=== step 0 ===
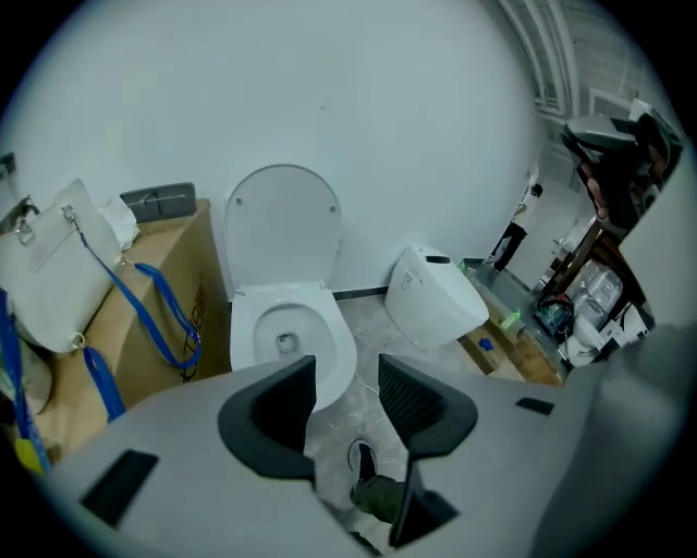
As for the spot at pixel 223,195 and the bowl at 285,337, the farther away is the bowl at 285,337.
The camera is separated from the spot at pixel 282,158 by 52.5 centimetres.
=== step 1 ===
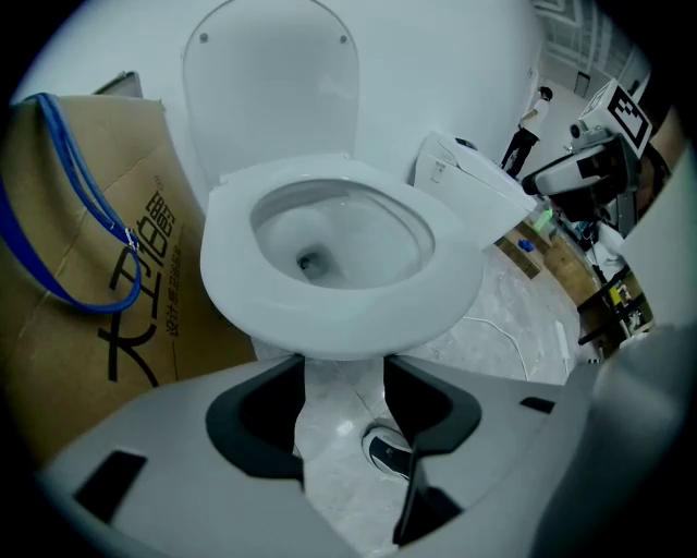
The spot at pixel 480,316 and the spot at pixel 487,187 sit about 58.4 centimetres from each other.
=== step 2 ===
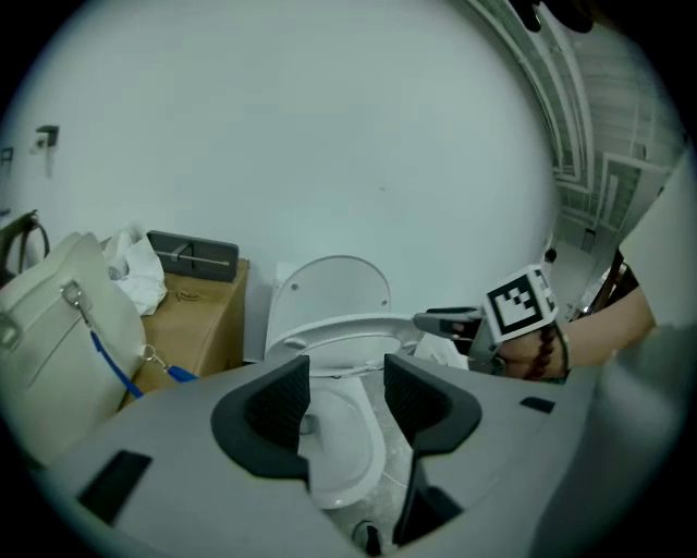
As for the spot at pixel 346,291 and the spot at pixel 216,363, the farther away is the spot at pixel 346,291.
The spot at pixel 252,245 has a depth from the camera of 52.8 centimetres.
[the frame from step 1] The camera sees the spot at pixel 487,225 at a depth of 65.4 centimetres.
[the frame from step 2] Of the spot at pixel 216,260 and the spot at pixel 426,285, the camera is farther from the spot at pixel 426,285.
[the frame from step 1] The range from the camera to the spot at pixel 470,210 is 67.9 centimetres.
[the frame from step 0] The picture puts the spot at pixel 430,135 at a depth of 65.5 centimetres.
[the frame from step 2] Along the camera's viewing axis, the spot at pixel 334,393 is 49.2 centimetres out.
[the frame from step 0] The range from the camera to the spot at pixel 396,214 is 91.6 centimetres.
